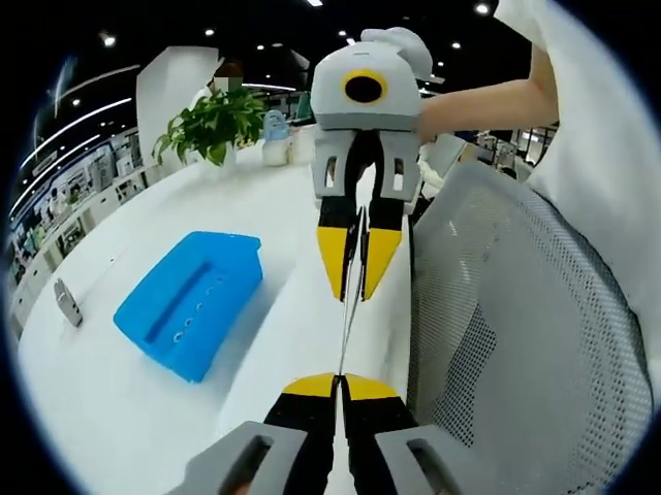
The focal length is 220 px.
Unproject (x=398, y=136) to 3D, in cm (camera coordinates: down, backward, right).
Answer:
(-9.7, -13.6, 4.1)

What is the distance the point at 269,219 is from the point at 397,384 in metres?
0.330

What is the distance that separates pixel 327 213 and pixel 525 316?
178 mm

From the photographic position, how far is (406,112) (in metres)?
0.113

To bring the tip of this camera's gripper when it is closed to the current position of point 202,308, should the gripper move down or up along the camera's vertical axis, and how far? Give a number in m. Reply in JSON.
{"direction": "up", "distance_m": 0.027}

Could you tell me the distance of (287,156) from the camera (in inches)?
25.63

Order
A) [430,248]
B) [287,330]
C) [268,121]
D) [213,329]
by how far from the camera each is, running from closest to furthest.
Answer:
[213,329] < [287,330] < [430,248] < [268,121]

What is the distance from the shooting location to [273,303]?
223 millimetres

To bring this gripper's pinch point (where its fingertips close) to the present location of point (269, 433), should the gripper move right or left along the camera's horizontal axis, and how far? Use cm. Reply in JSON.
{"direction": "left", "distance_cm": 2.6}

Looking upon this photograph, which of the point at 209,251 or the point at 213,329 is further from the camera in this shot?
the point at 209,251

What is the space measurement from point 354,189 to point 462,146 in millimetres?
908

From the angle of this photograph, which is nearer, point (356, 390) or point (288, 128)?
point (356, 390)

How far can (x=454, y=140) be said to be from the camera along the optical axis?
0.814 m

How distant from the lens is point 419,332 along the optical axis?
22.5 centimetres

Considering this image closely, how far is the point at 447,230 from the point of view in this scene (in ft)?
0.878

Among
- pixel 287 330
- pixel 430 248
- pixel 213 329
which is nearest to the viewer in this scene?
pixel 213 329

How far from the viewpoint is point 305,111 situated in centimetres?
154.0

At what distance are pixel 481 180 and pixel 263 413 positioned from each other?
34.8 centimetres

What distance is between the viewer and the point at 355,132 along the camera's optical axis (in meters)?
0.141

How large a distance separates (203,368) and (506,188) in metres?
0.361

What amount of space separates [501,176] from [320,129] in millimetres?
218

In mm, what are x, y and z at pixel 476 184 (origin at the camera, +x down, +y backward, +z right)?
(-112, -235, 180)

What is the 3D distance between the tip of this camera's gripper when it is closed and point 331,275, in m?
0.059

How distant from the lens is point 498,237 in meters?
0.188

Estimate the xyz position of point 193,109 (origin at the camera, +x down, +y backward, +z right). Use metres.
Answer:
(-0.470, -0.399, -0.441)

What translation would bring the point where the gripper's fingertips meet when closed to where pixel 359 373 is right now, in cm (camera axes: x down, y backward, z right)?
(3.1, -5.1, 1.1)

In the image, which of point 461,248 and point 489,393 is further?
point 461,248
